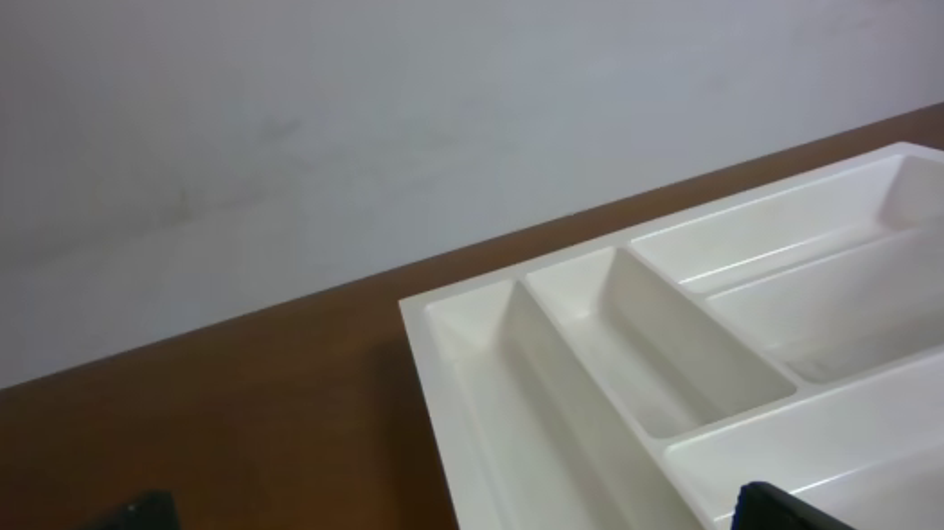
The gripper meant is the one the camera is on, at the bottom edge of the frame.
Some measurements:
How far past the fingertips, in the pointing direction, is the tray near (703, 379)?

around 22.5 cm

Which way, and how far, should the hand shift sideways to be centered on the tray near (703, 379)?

right: 14.6 cm

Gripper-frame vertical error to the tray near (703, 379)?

down: 11.9 cm

